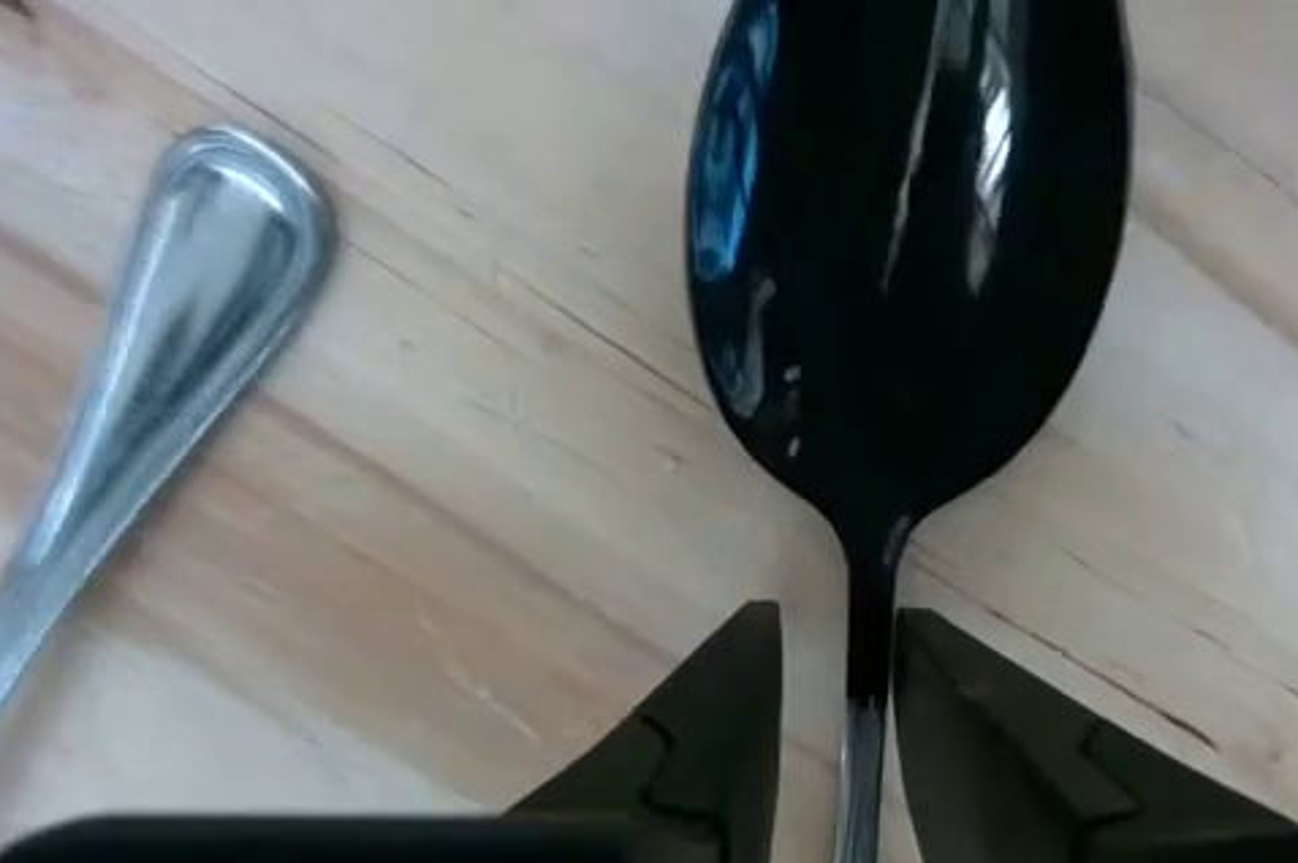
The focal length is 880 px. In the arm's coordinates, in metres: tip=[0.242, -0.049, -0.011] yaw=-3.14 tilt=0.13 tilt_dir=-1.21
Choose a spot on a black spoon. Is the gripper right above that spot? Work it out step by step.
Black spoon: pixel (908, 218)
Going straight down, the gripper lands at: (842, 629)
Error right in the image ≈ 0.005 m
Error up in the image ≈ 0.049 m
Image right, in the arm's axes = (cos(yaw), sin(yaw)) = (cos(-3.14), sin(-3.14)) = (-1.000, -0.002)
Image up, in the arm's axes = (-sin(yaw), cos(yaw)) = (0.002, -1.000)
Move = error right * image right + error up * image up = 0.005 * (-1.000, -0.002) + 0.049 * (0.002, -1.000) = (-0.005, -0.049) m
New position = tip + move = (0.242, -0.049) + (-0.005, -0.049) = (0.237, -0.098) m
Distance to move = sqrt((-0.005)^2 + (-0.049)^2) = 0.049 m
Lined up (within 0.02 m)? 0.049 >= 0.02, so no
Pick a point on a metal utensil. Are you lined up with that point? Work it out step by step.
Metal utensil: pixel (93, 516)
Going straight down, the gripper lands at: (842, 629)
Error right in the image ≈ -0.095 m
Error up in the image ≈ 0.014 m
Image right, in the arm's axes = (cos(yaw), sin(yaw)) = (cos(-3.14), sin(-3.14)) = (-1.000, -0.002)
Image up, in the arm's axes = (-sin(yaw), cos(yaw)) = (0.002, -1.000)
Move = error right * image right + error up * image up = -0.095 * (-1.000, -0.002) + 0.014 * (0.002, -1.000) = (0.095, -0.014) m
New position = tip + move = (0.242, -0.049) + (0.095, -0.014) = (0.337, -0.063) m
Distance to move = sqrt(0.095^2 + (-0.014)^2) = 0.096 m
Lined up (within 0.02 m)? 0.096 >= 0.02, so no
